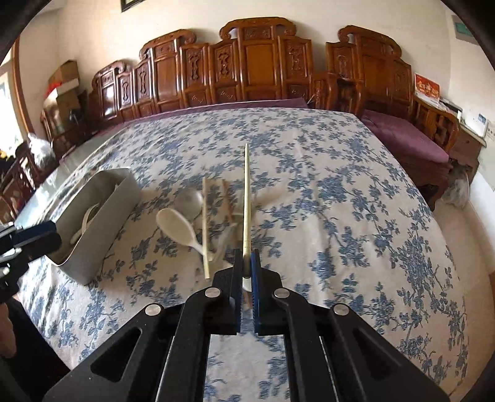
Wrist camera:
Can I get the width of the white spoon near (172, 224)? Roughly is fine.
roughly 3 centimetres

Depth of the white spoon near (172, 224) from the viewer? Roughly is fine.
The camera is 23 centimetres from the white spoon near (172, 224).

